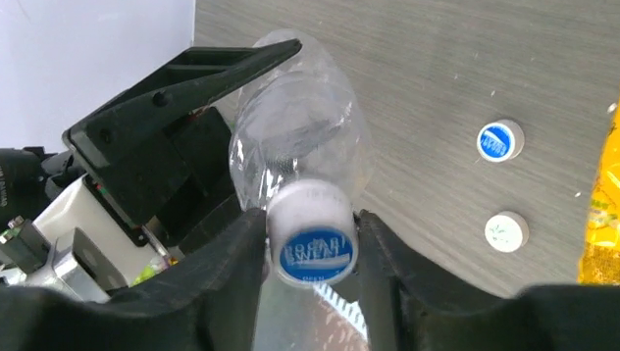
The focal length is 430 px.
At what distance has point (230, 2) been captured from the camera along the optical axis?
58.0 cm

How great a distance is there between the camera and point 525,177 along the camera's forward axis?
0.315m

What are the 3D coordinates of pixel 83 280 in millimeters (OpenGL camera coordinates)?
(-96, -45, -181)

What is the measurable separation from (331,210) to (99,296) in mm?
118

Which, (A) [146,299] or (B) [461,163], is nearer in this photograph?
(A) [146,299]

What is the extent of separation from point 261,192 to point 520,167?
0.226 m

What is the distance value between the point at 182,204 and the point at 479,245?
24.6cm

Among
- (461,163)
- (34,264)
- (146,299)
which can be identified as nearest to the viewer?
(146,299)

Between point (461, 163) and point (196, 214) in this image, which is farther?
point (461, 163)

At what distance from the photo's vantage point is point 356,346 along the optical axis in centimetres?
50.7

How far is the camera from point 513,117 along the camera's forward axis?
31.4cm

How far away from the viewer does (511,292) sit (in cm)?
34.2

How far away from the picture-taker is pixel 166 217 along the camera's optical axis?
0.244 meters

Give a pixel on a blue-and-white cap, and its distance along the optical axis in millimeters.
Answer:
(314, 243), 132 millimeters

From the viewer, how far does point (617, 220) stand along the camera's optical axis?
8.84 inches

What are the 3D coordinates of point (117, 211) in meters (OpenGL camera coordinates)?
(-0.099, -0.018, -0.220)

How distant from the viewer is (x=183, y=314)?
62 millimetres

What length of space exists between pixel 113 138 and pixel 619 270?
0.274 meters
